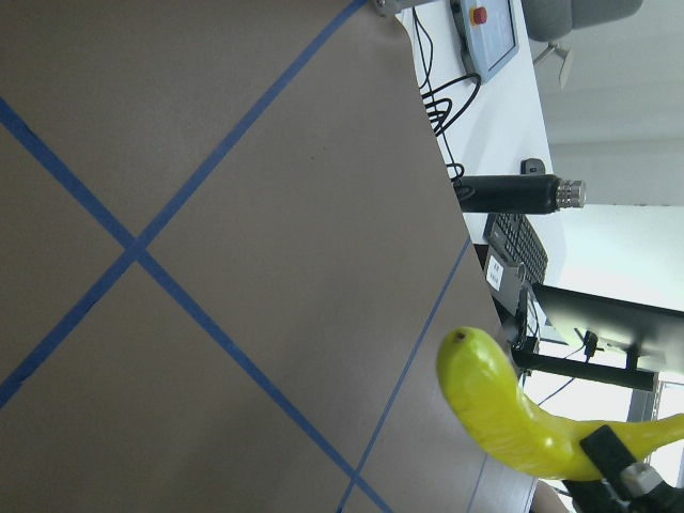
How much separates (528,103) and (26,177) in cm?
120.8

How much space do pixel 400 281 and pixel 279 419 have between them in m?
0.24

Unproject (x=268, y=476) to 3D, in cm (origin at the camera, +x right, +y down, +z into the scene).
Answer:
(-6.9, 20.7, 47.1)

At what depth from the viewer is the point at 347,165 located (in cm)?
52.4

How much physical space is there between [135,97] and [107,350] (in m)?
0.17

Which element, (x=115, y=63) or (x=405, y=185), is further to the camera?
(x=405, y=185)

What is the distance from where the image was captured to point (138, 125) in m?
0.34

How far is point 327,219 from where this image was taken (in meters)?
0.51

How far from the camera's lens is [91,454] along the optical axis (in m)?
0.33

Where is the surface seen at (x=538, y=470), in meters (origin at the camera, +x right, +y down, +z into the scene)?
(0.130, 0.141, 0.329)

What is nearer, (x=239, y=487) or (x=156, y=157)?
(x=156, y=157)

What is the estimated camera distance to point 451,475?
81.2cm

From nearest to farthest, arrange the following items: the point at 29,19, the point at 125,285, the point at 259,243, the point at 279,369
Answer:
the point at 29,19 → the point at 125,285 → the point at 259,243 → the point at 279,369

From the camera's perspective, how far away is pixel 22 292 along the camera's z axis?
291 millimetres

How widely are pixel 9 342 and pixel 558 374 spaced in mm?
1097

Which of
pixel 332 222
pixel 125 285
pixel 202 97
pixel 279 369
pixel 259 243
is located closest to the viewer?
pixel 125 285

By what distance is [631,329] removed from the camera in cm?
95.3

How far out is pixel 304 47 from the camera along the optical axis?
1.503 feet

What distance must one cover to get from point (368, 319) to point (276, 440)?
0.17m

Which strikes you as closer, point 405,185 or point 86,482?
point 86,482

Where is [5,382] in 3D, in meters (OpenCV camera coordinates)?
(-0.196, 0.072, 0.288)

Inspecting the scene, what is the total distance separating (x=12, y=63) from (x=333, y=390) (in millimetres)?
406

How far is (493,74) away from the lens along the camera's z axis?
987 mm
